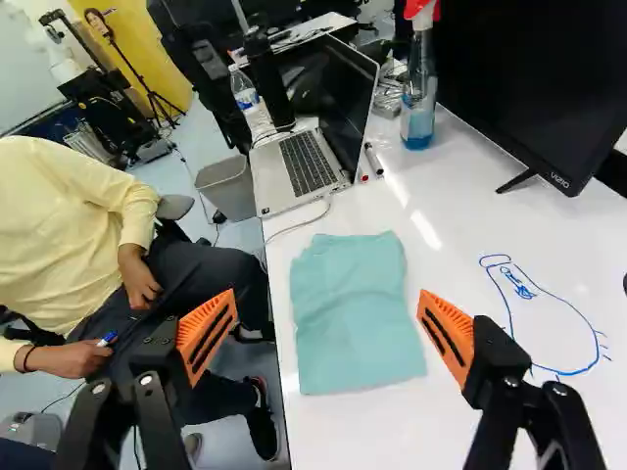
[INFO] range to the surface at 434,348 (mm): 302
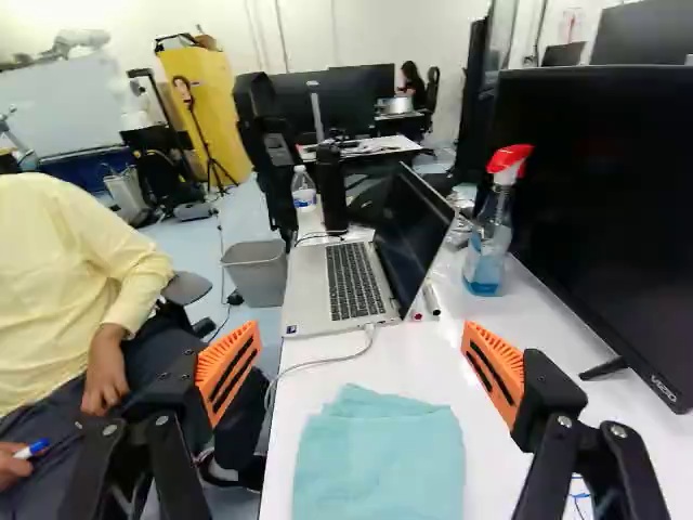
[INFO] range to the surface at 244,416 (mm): 582
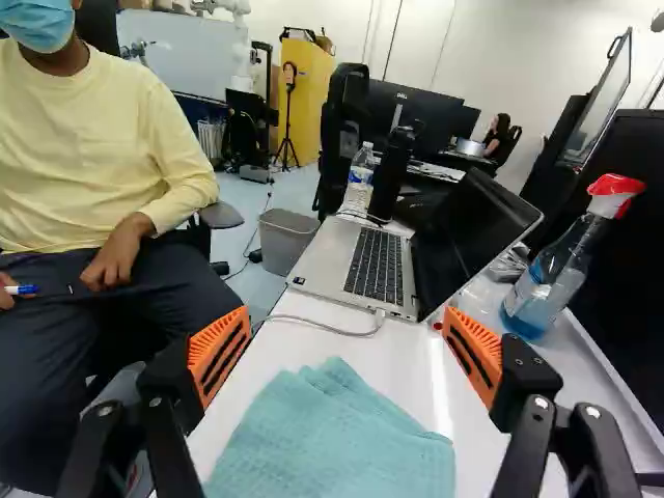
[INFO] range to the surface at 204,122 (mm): 3025
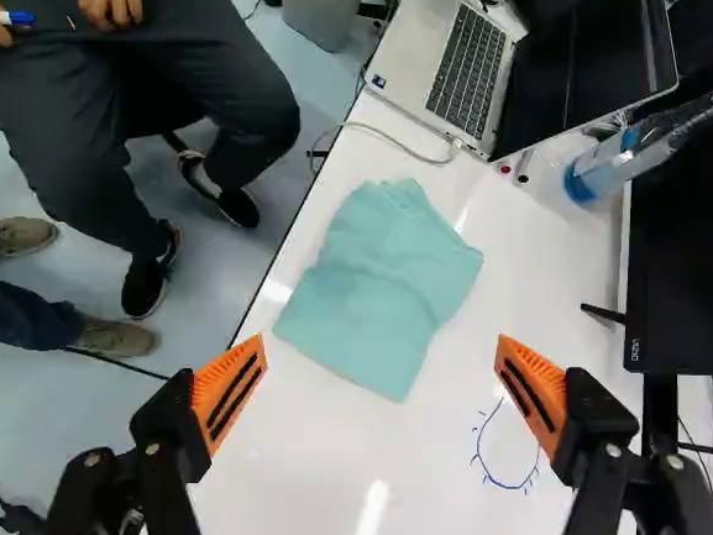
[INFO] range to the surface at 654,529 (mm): 83
